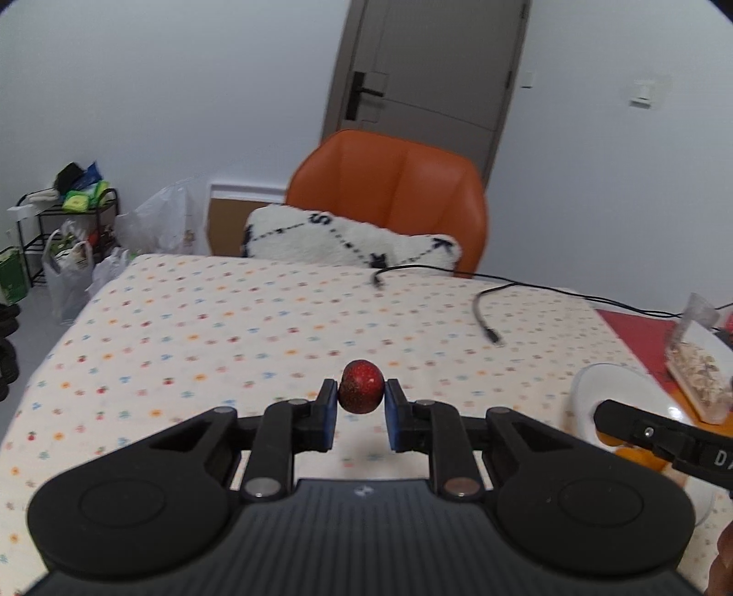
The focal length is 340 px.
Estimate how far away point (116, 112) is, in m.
1.090
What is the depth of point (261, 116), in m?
1.294
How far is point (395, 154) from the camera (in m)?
0.777
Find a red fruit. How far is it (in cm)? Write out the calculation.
Position in the image: (361, 386)
Endpoints: (356, 414), (368, 361)
Size in pixels = sqrt((368 - 356)**2 + (414 - 361)**2) = 54 px
Physical size ~ 2.3 cm
Distance = focal length * physical size / size in pixels = 340 * 2.3 / 54 = 14.5 cm
